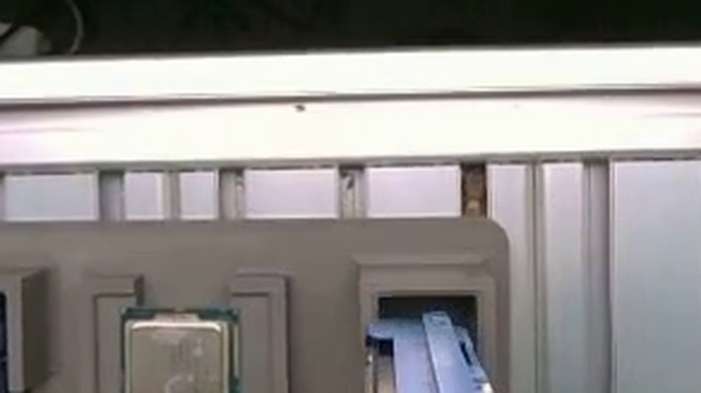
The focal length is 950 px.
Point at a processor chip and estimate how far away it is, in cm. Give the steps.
Location: (178, 353)
Edges: (123, 367), (234, 367)
Size in the image = 234 − 123 = 111 px
Actual size ≈ 3.4 cm
Distance = focal length × actual size ÷ size in the image = 950 × 3.4 ÷ 111 = 29.1 cm
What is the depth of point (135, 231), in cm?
30.5
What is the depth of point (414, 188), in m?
0.31
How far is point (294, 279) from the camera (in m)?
0.30
